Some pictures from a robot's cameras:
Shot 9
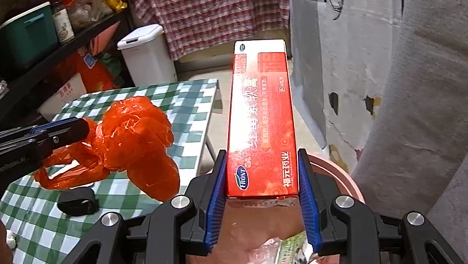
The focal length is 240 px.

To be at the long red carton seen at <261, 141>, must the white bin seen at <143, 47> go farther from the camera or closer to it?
Closer
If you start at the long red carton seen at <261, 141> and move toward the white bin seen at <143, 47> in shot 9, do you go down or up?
Up
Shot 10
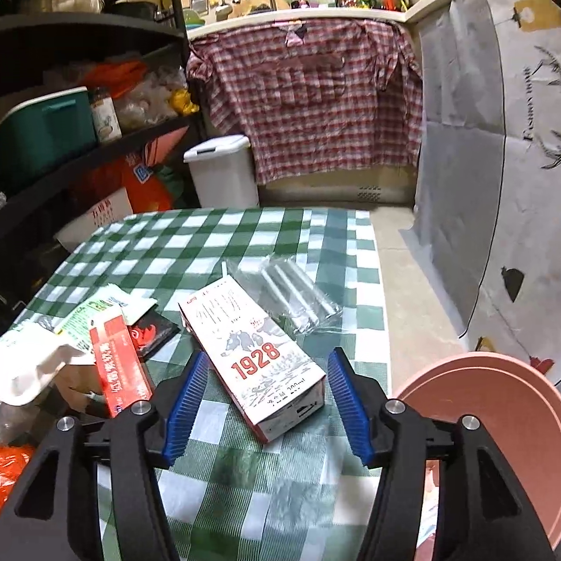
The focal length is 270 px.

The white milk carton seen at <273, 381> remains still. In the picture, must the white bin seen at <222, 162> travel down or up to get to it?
Down
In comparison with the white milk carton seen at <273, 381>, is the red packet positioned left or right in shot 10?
Left
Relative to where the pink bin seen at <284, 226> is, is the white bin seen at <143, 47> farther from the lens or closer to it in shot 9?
Farther
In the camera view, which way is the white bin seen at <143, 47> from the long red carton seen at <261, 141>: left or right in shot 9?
Left
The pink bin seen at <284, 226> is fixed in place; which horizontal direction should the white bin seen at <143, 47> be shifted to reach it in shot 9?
Right
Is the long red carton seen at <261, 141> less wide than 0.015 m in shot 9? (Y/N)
N
